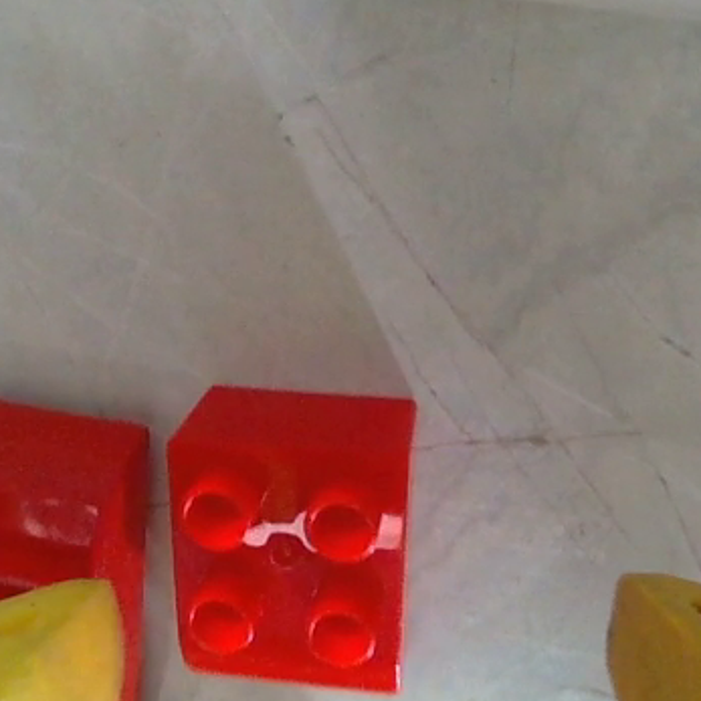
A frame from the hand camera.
Looking at the picture, what's the actual width of the small red plastic brick @ (289, 481) (metres)? Format: JSON
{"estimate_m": 0.030}

Give the 3D distance separating the red lego @ (17, 499) and the small red plastic brick @ (289, 481). I need it in metres. Format: JSON
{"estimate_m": 0.040}

